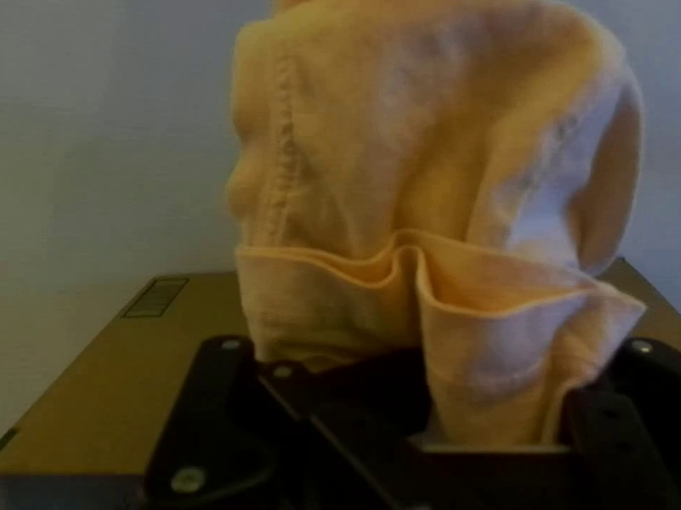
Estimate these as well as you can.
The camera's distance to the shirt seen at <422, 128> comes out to 11 centimeters.
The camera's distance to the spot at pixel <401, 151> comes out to 11 centimeters.
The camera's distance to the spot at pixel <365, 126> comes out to 11 centimeters.
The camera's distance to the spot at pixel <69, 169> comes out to 51 centimeters.
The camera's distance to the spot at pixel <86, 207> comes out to 52 centimeters.
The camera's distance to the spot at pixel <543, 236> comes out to 11 centimeters.
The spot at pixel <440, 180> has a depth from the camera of 11 centimeters.
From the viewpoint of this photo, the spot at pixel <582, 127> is 11 centimeters away.
